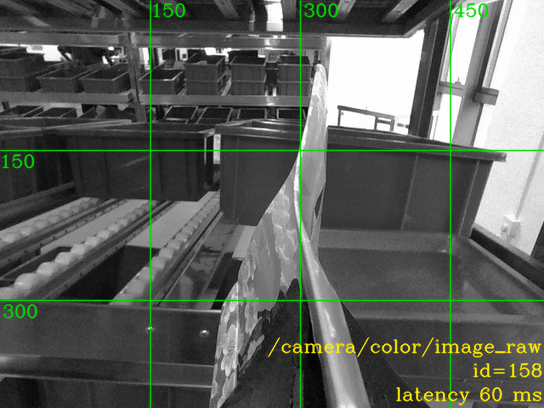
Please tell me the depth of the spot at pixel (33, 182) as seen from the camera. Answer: The distance from the camera to the spot at pixel (33, 182) comes out to 73.3 cm.
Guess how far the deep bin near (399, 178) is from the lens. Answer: The deep bin near (399, 178) sits 52.7 cm from the camera.
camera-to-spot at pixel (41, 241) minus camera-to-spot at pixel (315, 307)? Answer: The distance from the camera to the spot at pixel (41, 241) exceeds that to the spot at pixel (315, 307) by 49.3 cm.
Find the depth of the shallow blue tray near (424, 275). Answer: From where the picture was taken, the shallow blue tray near (424, 275) is about 47.9 cm away.
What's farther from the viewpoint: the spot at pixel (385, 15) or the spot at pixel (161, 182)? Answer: Comparing the spot at pixel (161, 182) and the spot at pixel (385, 15), the more distant object is the spot at pixel (385, 15).
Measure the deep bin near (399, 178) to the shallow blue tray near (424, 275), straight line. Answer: The deep bin near (399, 178) and the shallow blue tray near (424, 275) are 15.1 cm apart.
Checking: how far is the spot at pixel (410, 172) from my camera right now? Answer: The distance from the camera to the spot at pixel (410, 172) comes out to 52.4 cm.
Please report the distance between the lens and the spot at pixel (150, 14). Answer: The camera sees the spot at pixel (150, 14) at a depth of 98.9 cm.
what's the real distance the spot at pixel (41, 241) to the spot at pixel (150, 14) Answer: The estimated distance from the spot at pixel (150, 14) to the spot at pixel (41, 241) is 75.7 cm.
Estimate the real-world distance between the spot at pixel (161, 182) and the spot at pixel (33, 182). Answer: The direct distance between the spot at pixel (161, 182) and the spot at pixel (33, 182) works out to 26.9 cm.
